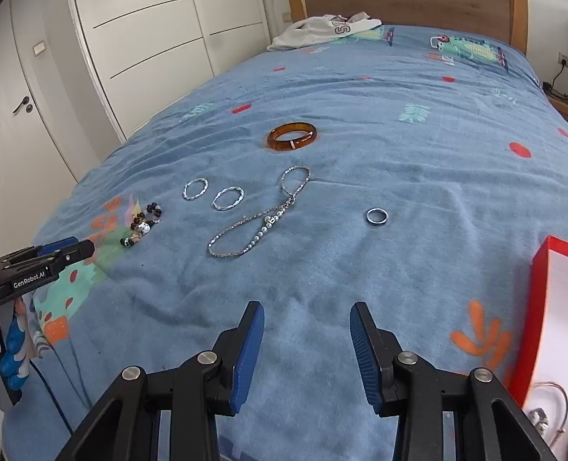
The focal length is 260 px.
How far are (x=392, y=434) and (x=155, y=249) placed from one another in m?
0.31

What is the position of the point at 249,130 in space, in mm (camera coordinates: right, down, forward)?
(-62, -173, 425)

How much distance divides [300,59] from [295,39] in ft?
1.52

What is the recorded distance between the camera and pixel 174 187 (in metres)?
0.37

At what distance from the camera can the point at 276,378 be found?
166 millimetres

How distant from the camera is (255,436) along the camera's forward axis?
0.14 metres

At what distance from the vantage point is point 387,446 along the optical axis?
0.378ft

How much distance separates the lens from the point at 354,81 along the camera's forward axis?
0.53 m

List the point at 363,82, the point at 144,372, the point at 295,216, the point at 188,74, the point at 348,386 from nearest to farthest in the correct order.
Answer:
the point at 144,372 → the point at 348,386 → the point at 295,216 → the point at 363,82 → the point at 188,74

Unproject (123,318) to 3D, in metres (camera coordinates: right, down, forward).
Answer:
(-0.181, 0.094, 0.240)

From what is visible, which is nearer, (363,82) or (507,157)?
(507,157)

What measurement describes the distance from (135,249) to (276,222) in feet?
0.65

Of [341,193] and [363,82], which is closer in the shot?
[341,193]

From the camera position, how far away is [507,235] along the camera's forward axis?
0.623 feet

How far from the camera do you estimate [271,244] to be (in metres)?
0.25

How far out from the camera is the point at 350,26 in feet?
3.26

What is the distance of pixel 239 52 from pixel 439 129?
1.65 metres

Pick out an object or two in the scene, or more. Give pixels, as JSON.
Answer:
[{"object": "long silver chain necklace", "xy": [258, 220]}]
